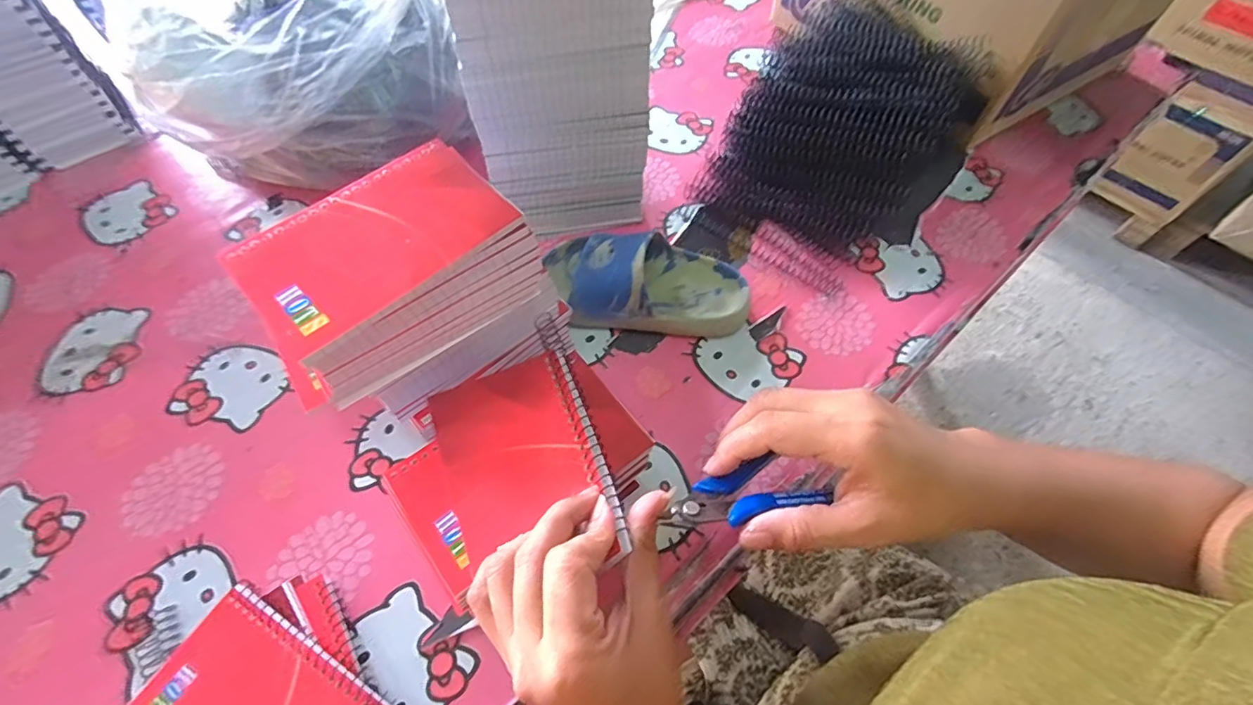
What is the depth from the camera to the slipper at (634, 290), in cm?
44.6
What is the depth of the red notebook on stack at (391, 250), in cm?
28.3
